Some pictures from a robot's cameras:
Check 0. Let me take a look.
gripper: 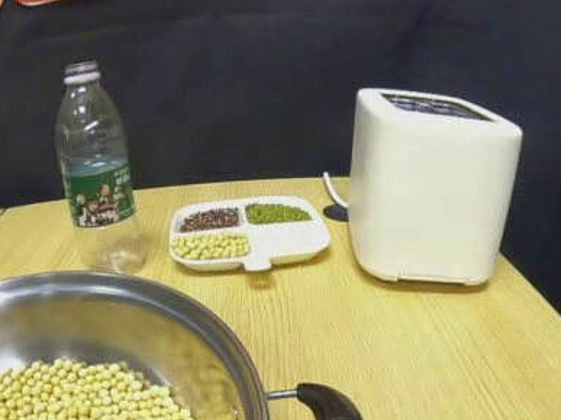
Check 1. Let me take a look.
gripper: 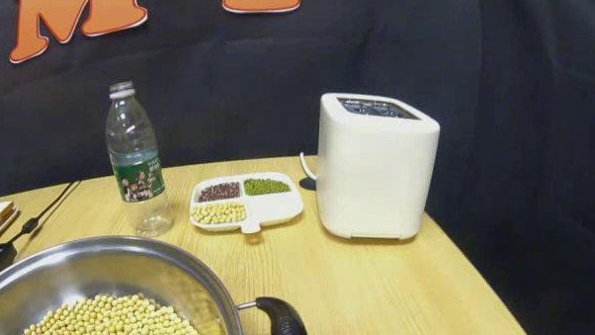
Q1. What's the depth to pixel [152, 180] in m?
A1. around 0.35m

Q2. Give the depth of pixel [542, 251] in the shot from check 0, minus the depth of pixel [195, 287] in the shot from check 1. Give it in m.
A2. 0.58m

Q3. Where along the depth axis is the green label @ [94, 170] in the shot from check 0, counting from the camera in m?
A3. around 0.37m

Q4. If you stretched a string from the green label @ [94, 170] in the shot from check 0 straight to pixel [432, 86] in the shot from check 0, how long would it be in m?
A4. around 0.55m

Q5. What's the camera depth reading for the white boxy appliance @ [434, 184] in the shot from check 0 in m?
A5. around 0.34m

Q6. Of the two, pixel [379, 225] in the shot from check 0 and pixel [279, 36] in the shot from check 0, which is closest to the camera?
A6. pixel [379, 225] in the shot from check 0

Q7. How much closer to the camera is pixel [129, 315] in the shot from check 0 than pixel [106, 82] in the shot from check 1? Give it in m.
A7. 0.31m

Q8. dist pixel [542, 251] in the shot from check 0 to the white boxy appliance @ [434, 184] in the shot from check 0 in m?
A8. around 0.60m

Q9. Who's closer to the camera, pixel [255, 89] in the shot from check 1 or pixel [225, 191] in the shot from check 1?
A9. pixel [225, 191] in the shot from check 1

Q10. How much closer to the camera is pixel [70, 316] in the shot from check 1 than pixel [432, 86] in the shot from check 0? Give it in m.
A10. 0.50m

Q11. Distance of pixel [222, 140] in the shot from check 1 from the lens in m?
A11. around 0.68m

